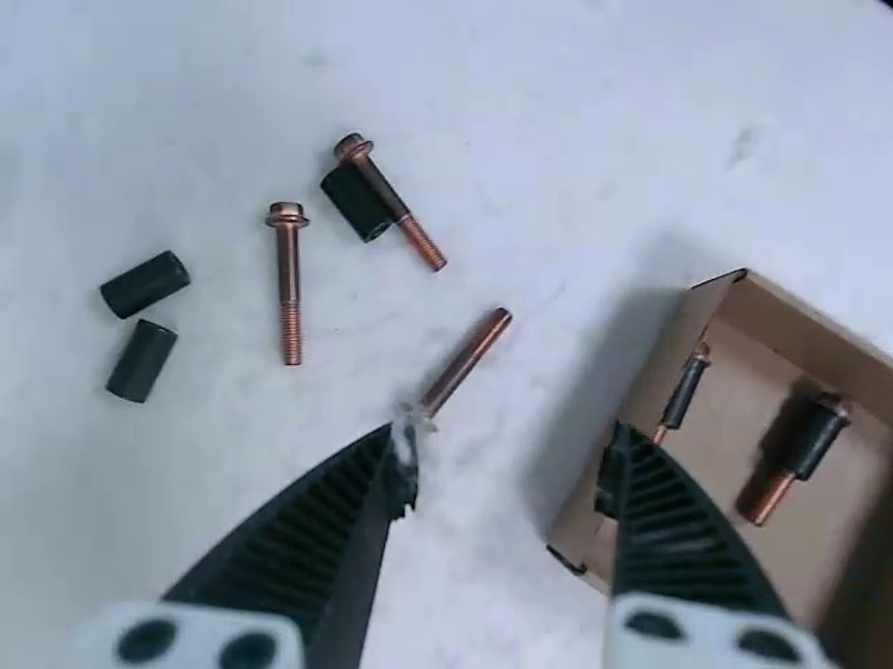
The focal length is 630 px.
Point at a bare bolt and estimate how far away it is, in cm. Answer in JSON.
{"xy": [463, 360], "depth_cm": 29.0}
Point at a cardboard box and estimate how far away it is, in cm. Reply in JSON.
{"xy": [798, 304], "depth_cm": 26.9}
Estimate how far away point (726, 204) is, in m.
0.325
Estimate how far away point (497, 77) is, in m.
0.319
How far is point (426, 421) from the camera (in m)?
0.292
